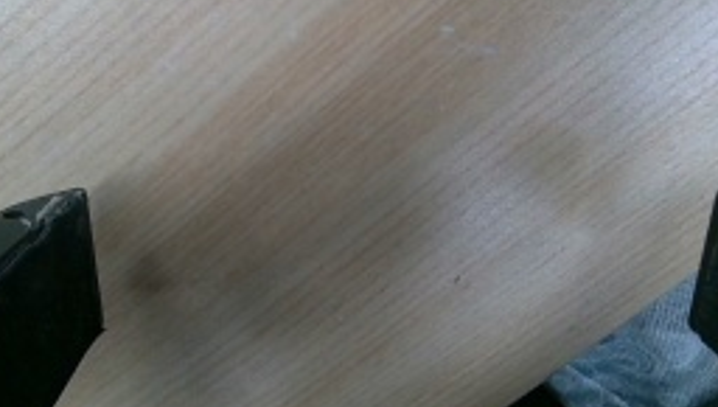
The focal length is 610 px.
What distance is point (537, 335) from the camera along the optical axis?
0.399ft

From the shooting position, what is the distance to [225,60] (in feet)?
0.315

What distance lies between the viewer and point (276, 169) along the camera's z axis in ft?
0.340

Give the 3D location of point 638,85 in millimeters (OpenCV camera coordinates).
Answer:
(48, -20, 106)

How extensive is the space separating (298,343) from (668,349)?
0.416ft

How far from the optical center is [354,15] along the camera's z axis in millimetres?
96

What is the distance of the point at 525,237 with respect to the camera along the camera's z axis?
114mm

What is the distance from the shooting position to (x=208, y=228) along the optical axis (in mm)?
106

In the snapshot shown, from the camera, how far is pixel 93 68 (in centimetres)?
9.4

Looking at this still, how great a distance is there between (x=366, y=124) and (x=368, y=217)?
0.055 ft

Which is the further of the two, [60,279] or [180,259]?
[180,259]

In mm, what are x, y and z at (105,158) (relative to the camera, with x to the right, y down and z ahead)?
(-42, -7, 99)

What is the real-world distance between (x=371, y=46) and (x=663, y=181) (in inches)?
2.33

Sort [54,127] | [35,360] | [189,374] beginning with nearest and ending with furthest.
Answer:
[35,360]
[54,127]
[189,374]

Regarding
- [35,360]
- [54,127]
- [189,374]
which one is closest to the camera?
[35,360]

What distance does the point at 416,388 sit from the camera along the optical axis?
0.123 metres

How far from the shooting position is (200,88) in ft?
0.318

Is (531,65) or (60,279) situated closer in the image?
(60,279)

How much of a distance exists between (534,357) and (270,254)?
57 mm

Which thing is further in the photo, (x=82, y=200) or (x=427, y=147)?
(x=427, y=147)

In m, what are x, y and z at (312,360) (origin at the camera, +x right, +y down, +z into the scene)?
(-0.009, 0.030, 0.118)

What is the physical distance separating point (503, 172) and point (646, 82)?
0.028m

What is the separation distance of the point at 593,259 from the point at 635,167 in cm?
1.9
